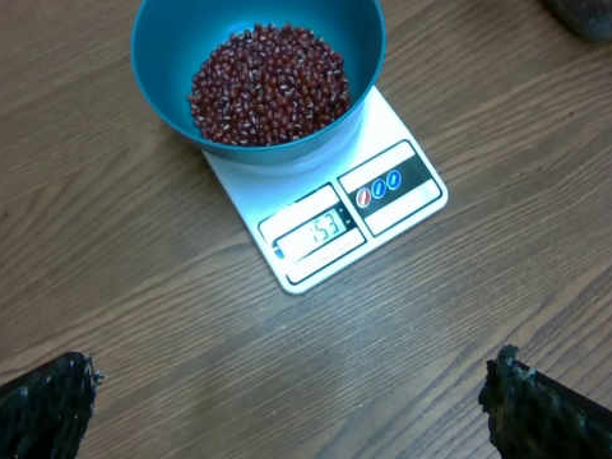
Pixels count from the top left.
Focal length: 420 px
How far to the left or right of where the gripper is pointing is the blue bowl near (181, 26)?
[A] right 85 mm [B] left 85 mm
B
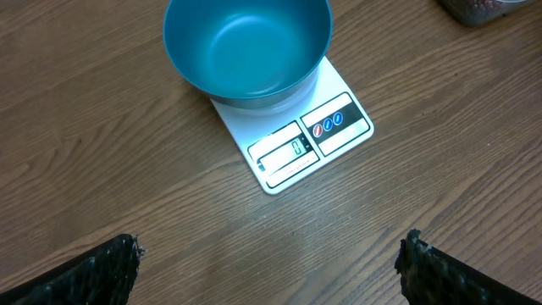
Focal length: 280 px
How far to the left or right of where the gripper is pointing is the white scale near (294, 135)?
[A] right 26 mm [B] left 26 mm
A
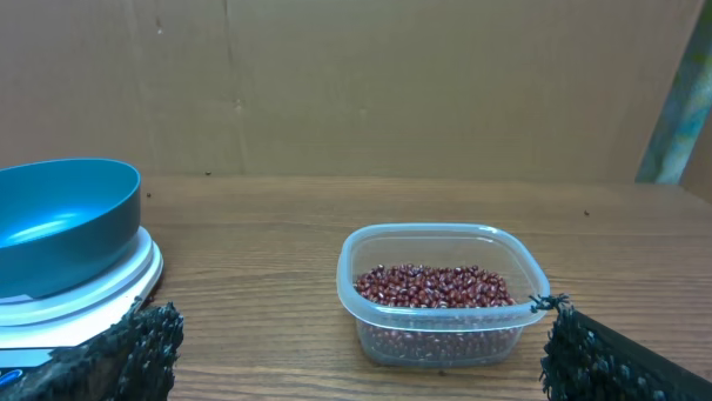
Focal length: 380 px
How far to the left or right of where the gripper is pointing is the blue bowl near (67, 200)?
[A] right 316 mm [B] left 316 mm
B
